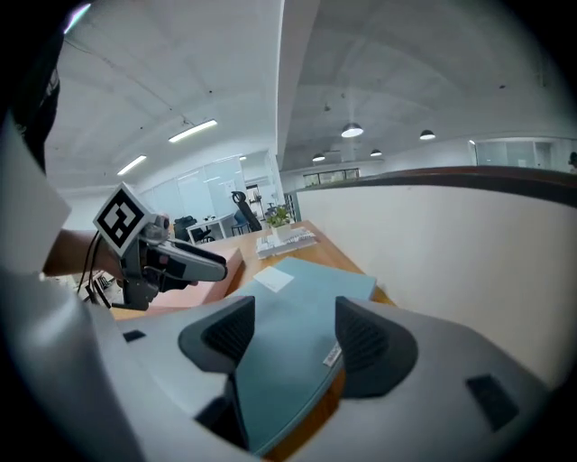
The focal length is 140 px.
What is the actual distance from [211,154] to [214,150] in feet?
0.507

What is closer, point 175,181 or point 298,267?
point 298,267

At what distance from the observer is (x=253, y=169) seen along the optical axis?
4.428 m

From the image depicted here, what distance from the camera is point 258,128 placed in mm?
3337

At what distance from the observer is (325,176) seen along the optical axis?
632.4cm

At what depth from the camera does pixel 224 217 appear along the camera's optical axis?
3256 mm

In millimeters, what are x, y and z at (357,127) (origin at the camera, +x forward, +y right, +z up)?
(2449, 1400, 2243)

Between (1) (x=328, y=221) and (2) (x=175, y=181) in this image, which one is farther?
(2) (x=175, y=181)

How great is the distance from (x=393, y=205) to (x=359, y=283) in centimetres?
14.9

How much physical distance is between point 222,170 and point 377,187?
4.347m

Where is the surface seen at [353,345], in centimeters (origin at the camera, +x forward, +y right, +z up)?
(6.1, 3.5, -6.8)

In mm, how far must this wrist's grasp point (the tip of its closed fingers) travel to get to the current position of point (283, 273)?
201

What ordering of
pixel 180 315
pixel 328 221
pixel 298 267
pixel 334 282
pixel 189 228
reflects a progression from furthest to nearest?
pixel 189 228 > pixel 328 221 > pixel 298 267 > pixel 334 282 > pixel 180 315

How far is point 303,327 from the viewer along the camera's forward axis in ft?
0.547

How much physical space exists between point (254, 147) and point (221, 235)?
106.82 inches

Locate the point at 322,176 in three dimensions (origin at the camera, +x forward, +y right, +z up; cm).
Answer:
(631.2, 136.0, 254.6)

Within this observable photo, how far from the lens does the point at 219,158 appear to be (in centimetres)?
340.7

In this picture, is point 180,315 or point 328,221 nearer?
point 180,315

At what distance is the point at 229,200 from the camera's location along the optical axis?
3.761 m

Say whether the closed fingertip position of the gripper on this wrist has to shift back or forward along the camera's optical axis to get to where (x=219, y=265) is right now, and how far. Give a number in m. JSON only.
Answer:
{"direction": "forward", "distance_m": 0.049}

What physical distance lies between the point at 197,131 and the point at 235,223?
3.004 meters

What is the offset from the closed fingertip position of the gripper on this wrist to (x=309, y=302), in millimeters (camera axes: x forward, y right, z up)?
(102, 32, -70)

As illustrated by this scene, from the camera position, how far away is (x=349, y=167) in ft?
19.807

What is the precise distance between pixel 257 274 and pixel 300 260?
0.115 m

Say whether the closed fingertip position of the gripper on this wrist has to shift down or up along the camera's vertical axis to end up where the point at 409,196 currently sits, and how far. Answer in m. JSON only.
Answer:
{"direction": "up", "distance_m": 0.098}

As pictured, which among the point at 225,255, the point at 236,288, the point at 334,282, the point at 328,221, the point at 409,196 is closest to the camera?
the point at 409,196

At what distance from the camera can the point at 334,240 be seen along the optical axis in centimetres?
52.1
